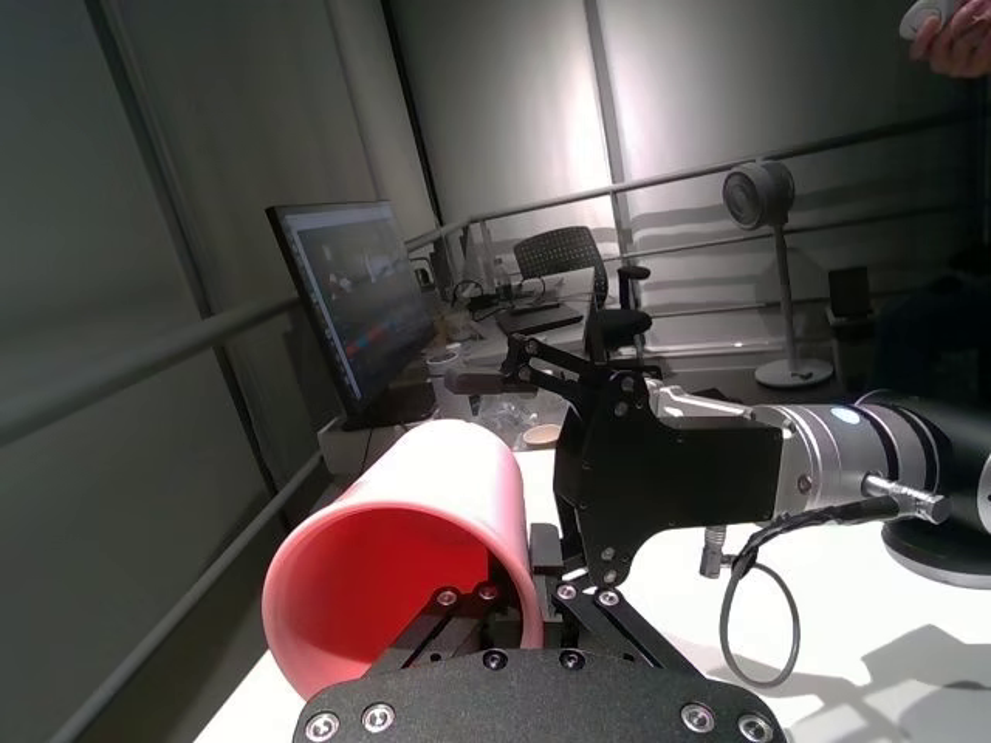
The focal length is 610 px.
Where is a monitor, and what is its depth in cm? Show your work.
Position in the image: (346, 256)
Opposite edges: (326, 204), (394, 378)
Apparent span = √((394 − 326)² + (378 − 204)²) = 187 px
Actual span ≈ 37.7 cm
Distance = focal length × actual span ÷ apparent span = 610 × 37.7 ÷ 187 = 123.0 cm
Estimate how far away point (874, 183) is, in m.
2.796
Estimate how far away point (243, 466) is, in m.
1.382
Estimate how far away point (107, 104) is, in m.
1.176
